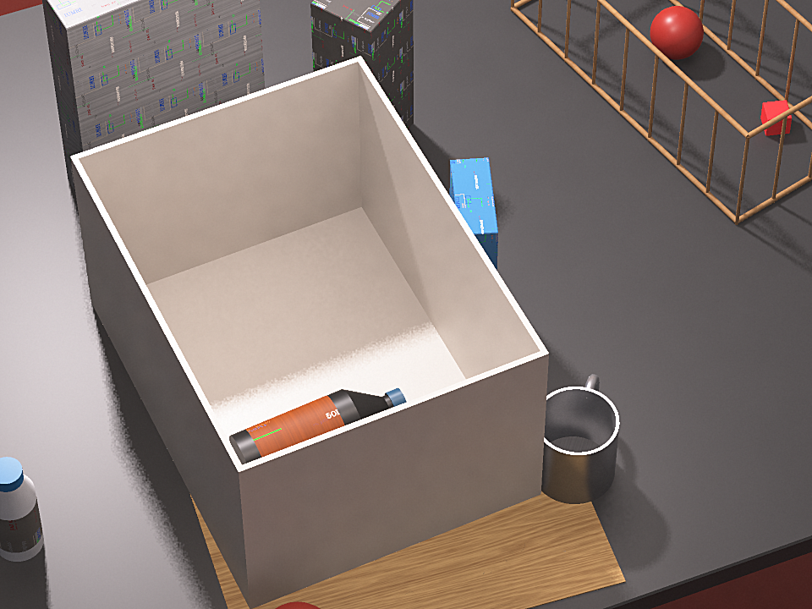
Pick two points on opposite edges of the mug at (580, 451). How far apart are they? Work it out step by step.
Actual size: about 10.9 cm
Endpoints: (577, 503), (584, 387)
Size in pixels = sqrt((584 - 577)^2 + (503 - 387)^2) = 116 px
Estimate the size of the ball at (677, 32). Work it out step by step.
Actual size: about 5.5 cm
Endpoints: (658, 13), (695, 50)
Size in pixels = sqrt((695 - 658)^2 + (50 - 13)^2) = 52 px
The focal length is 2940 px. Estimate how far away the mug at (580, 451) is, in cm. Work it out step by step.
Distance = focal length * actual size / size in pixels = 2940 * 10.9 / 116 = 276.3 cm
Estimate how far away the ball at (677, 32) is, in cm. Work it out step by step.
Distance = focal length * actual size / size in pixels = 2940 * 5.5 / 52 = 311.0 cm
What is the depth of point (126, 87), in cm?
288.1
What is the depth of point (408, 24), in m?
2.95
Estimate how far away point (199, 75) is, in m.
2.92
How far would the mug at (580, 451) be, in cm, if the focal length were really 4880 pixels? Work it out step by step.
Distance = focal length * actual size / size in pixels = 4880 * 10.9 / 116 = 458.6 cm
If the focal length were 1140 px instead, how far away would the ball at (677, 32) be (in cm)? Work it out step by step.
Distance = focal length * actual size / size in pixels = 1140 * 5.5 / 52 = 120.6 cm
